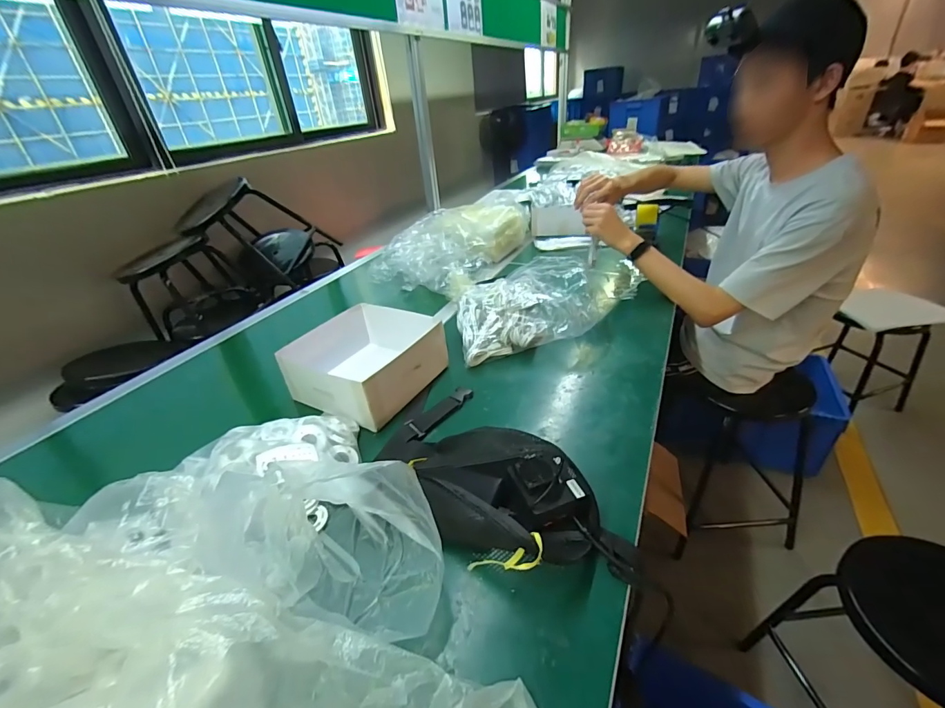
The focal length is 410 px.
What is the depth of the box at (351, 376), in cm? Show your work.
Opposite edges: (275, 358), (448, 358)
Real size: about 30.4 cm
Size in the image = 448 - 275 = 173 px
Depth = focal length * real size / size in the image = 410 * 30.4 / 173 = 72.0 cm
